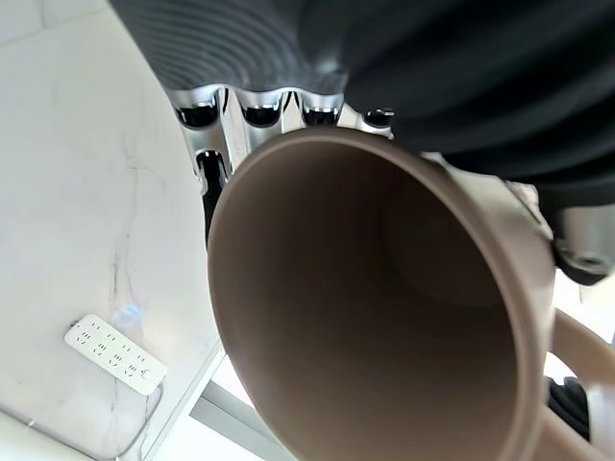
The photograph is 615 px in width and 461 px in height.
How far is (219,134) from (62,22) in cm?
68.0

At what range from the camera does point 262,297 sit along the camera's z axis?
129mm

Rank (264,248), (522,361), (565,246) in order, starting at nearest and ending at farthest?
(522,361) < (565,246) < (264,248)

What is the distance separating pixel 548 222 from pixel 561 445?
0.076 m

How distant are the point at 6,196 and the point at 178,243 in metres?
0.286

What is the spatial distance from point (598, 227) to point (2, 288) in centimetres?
72.7

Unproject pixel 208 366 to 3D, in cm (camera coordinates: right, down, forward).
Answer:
(-26.6, 30.0, 75.7)

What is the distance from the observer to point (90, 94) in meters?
0.565

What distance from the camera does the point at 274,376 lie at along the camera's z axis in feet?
0.406

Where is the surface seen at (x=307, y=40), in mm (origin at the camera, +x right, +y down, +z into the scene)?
(-1, -44, 65)

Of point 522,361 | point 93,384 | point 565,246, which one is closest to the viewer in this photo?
point 522,361

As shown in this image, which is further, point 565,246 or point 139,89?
point 139,89

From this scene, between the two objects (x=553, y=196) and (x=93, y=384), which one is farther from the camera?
(x=93, y=384)

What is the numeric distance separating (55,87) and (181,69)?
651 mm

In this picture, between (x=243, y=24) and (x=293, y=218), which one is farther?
(x=293, y=218)

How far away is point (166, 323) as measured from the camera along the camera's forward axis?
2.213 ft

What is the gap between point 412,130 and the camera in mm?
66

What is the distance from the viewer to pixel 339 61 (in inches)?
2.73

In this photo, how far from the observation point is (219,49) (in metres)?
0.071

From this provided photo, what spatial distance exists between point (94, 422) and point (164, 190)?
0.483 m

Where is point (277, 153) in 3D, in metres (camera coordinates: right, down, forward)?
(-0.011, -0.029, 0.092)

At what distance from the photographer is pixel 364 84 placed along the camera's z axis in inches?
2.73

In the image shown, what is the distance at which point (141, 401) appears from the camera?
2.109 ft
